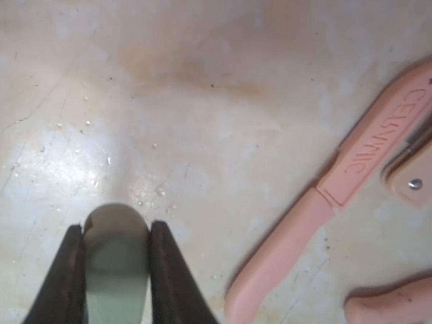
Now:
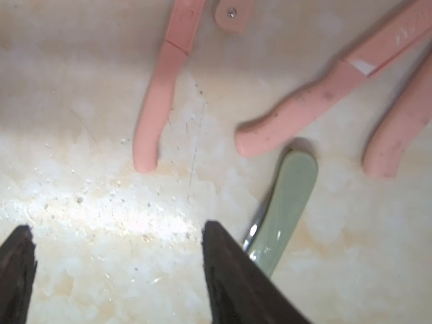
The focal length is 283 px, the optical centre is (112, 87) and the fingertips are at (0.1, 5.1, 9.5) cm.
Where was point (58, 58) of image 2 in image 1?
[158, 165]
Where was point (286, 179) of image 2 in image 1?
out of view
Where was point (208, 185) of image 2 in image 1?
out of view
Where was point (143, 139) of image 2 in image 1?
[247, 291]
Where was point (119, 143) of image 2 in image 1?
[209, 277]
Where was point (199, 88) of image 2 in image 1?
[328, 243]
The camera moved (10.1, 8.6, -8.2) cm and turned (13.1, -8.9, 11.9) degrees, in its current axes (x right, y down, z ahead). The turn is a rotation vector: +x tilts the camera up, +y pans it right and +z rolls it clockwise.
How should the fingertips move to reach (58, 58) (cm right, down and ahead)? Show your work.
Match in image 1: (158, 165)
Lens distortion: small
Without the rotation = (158, 165) rotated by (-13.1, 8.9, -11.9) degrees = (236, 228)
Parallax in x = 236 - 58 = 178 px
Pixels from centre = 236 - 112 = 124 px
Depth = (focal length · move right - pixels from centre · move ahead) / parallax = (283 · 10.1 - 124 · (-8.2)) / 178 = (2858.3 - (-1016.8)) / 178 = 3875.1 / 178 = 21.8 cm
Right of the camera = (x - centre x) · depth / focal length = (58 - 112) · 21.8 / 283 = -4.2 cm
Down from the camera = (y - centre y) · depth / focal length = (58 - 87) · 21.8 / 283 = -2.2 cm
Offset = (right, down, depth) - fingertips = (-4.2, -2.2, 21.8) - (0.1, 5.1, 9.5) = (-4.3, -7.3, 12.3) cm
Between the fingers? no
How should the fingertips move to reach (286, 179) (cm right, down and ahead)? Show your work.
Match in image 1: out of view, so can't triangulate
Depth ≈ 19.1 cm
Right of the camera ≈ 11.8 cm
Down from the camera ≈ 5.8 cm
Offset = (right, down, depth) - fingertips = (11.8, 5.8, 19.1) - (0.1, 5.1, 9.5) = (11.7, 0.7, 9.6) cm
Between the fingers? no
